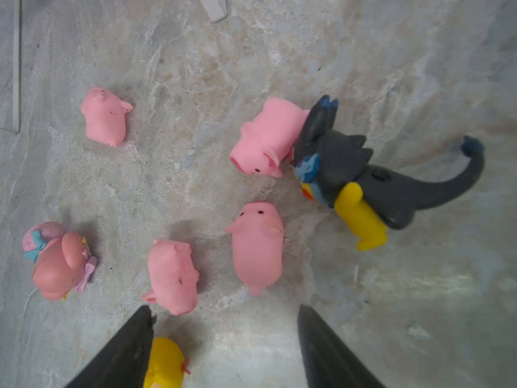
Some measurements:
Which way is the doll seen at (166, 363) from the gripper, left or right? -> left
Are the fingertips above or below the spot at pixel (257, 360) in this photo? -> above
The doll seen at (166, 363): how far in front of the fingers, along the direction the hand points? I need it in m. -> 0.015 metres
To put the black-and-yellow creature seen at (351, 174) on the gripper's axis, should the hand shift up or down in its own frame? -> up
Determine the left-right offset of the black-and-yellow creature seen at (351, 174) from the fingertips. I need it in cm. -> right 5.3 centimetres
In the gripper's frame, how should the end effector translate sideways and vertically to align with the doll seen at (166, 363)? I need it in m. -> left 0.039 metres, then down 0.062 metres
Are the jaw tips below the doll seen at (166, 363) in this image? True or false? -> false
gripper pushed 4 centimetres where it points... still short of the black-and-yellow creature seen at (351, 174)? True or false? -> false
